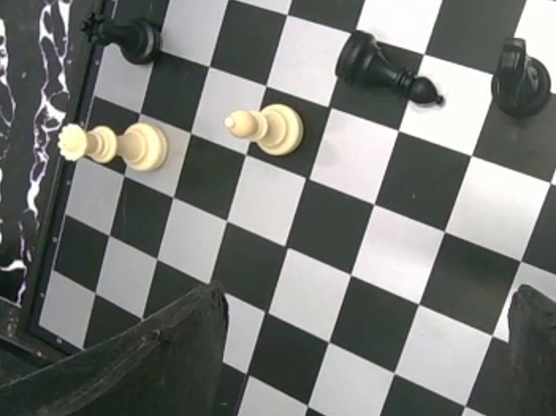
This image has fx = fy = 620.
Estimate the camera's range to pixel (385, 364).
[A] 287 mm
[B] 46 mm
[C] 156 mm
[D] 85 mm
[A]
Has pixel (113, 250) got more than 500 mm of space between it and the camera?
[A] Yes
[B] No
[B]
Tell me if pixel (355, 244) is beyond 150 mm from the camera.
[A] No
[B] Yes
[B]
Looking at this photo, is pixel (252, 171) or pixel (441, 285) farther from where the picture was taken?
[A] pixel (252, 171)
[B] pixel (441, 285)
[A]
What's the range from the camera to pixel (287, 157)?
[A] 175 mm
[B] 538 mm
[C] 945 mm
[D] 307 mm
[D]
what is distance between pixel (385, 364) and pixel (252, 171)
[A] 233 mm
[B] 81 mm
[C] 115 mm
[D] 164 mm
[C]
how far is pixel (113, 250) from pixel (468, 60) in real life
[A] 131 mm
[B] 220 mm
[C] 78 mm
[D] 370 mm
[B]
